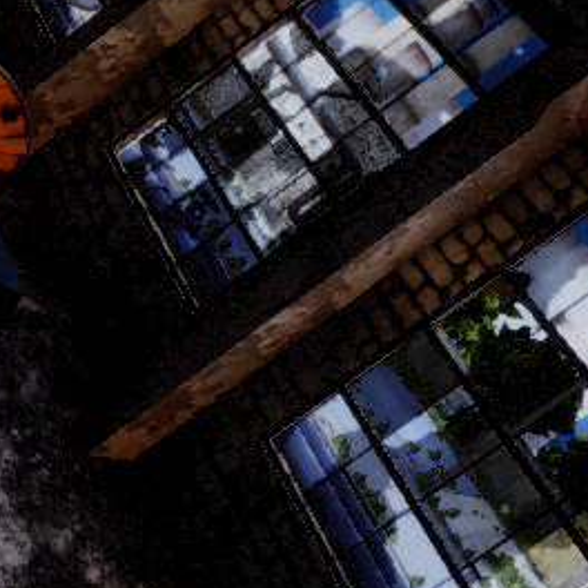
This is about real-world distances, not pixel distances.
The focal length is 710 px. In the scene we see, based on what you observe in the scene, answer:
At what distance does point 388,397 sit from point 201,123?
1711 cm

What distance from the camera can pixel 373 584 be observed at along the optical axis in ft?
32.2

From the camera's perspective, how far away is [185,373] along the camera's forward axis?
716 cm

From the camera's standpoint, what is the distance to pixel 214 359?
708 cm

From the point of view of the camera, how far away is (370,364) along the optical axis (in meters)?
7.33

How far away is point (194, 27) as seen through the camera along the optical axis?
957 centimetres

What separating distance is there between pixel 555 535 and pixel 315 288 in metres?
37.0

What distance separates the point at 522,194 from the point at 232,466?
4121mm

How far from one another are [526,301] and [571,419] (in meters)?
45.9

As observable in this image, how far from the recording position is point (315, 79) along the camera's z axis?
3785 cm

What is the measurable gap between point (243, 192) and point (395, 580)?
2576 cm

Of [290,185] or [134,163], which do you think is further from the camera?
[290,185]

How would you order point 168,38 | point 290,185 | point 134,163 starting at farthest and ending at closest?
point 290,185 → point 134,163 → point 168,38

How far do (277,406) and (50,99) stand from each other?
5.13m

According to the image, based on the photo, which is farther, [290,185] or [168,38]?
[290,185]

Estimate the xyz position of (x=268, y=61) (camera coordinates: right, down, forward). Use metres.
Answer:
(-2.10, -20.85, 62.76)

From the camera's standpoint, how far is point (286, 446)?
35.3ft

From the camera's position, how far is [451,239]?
290 inches

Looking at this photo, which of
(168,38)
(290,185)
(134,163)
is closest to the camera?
(168,38)

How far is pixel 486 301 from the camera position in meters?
36.7

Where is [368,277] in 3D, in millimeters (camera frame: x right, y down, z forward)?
(793, -190, 7323)

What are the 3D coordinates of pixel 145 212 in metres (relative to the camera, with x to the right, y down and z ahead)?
(-1.82, -1.04, 8.99)
